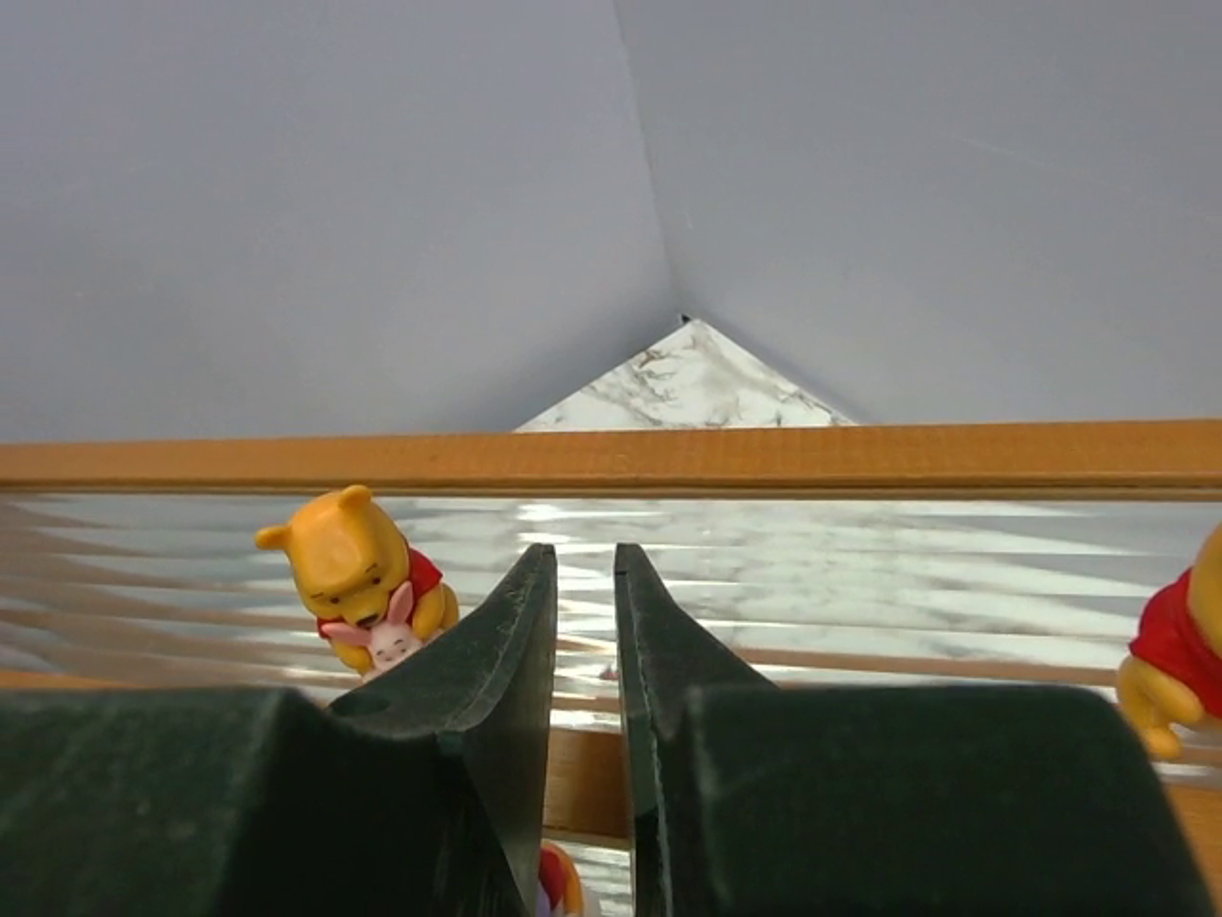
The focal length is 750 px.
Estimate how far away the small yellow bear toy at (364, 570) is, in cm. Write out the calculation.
Physical span ≈ 2.3 cm
Edge pixels: (309, 610), (406, 542)
Span in pixels = √((406 − 309)² + (610 − 542)²) = 118 px
Distance = focal length × physical span / span in pixels = 750 × 2.3 / 118 = 14.6 cm
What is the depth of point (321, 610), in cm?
15.2
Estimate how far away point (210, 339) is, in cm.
50.9
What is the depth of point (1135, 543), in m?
0.161
